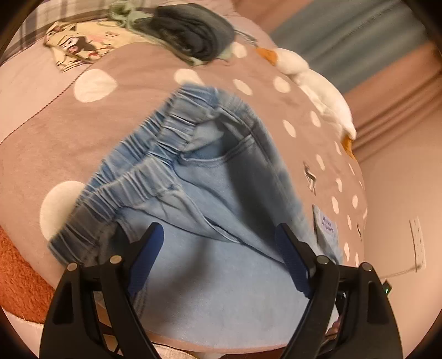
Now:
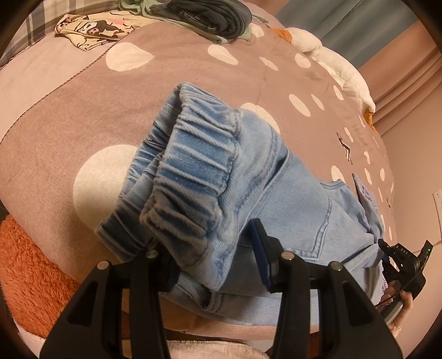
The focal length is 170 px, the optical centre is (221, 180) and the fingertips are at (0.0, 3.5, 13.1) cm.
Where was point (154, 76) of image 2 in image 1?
[111, 109]
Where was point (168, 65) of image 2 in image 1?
[126, 98]
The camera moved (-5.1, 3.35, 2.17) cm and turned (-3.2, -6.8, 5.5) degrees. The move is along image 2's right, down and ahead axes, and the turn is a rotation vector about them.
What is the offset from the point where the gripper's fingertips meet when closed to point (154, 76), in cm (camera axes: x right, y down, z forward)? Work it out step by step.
Match in image 1: (111, 109)
Lens distortion: too large to triangulate
Estimated depth ≈ 15.4 cm
Right of the camera ≈ -7.6 cm
Down from the camera ≈ -11.7 cm
Offset = (right, down, depth) - fingertips = (-7.6, -11.7, 15.4) - (0.0, 3.5, 13.1) = (-7.6, -15.2, 2.3) cm
Between the fingers? no
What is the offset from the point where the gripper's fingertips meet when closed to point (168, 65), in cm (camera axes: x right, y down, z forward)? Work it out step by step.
Match in image 1: (126, 98)
Lens distortion: too large to triangulate
Estimated depth ≈ 17.3 cm
Right of the camera ≈ -6.7 cm
Down from the camera ≈ -14.6 cm
Offset = (right, down, depth) - fingertips = (-6.7, -14.6, 17.3) - (0.0, 3.5, 13.1) = (-6.7, -18.1, 4.2) cm
Between the fingers? no
